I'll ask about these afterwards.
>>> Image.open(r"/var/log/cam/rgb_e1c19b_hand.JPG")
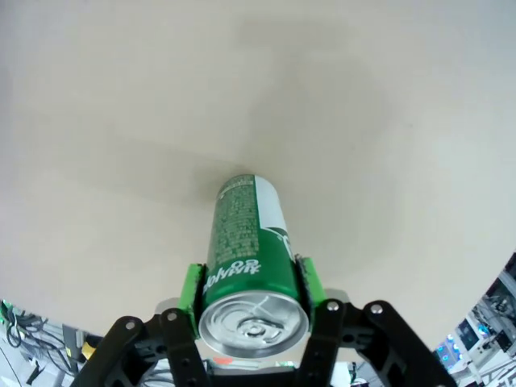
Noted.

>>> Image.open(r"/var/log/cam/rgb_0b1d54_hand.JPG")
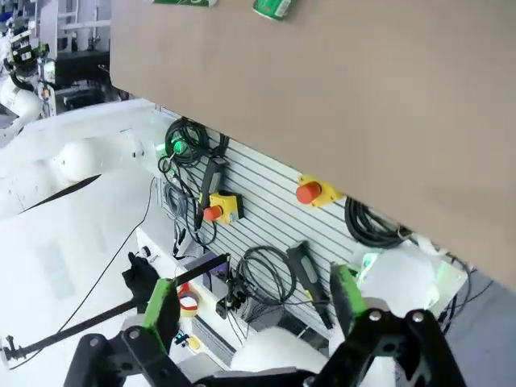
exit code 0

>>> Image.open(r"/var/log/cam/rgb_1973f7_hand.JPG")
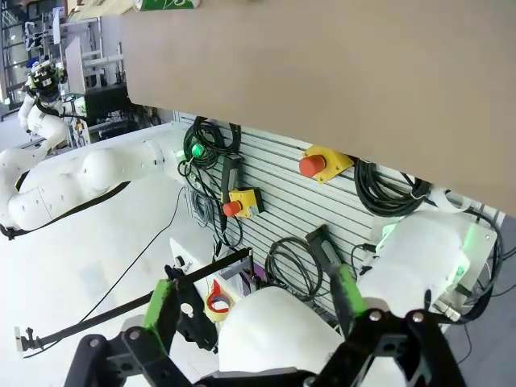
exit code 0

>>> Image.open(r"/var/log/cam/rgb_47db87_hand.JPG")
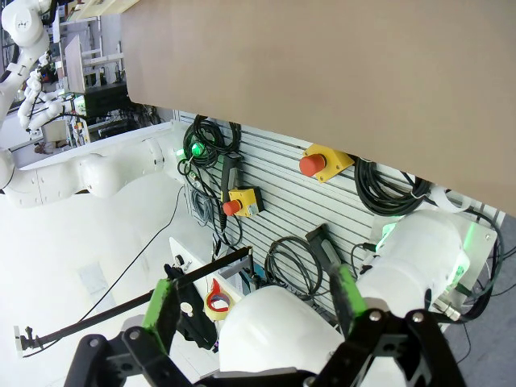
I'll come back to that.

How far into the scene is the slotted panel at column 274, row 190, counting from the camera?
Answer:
Approx. 30.5 inches
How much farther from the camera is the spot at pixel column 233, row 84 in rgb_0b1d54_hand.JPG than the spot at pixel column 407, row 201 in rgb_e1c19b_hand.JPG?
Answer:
9.3 inches
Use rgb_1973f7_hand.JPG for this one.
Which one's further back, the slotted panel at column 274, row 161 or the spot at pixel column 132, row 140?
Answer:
The spot at pixel column 132, row 140
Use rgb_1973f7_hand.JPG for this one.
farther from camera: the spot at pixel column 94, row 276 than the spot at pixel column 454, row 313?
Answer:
Yes
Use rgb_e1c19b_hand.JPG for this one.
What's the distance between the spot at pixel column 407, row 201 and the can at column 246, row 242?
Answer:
Approx. 8.2 inches
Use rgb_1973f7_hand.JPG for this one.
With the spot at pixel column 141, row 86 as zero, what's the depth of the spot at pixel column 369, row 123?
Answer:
Approx. -19.2 inches
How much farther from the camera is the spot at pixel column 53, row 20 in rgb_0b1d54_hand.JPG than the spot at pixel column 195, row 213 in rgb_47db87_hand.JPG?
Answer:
28.2 inches
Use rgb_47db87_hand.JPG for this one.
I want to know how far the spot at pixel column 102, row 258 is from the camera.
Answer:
Approx. 75.4 inches
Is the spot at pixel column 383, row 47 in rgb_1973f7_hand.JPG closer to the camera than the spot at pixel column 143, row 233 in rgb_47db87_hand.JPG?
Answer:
Yes
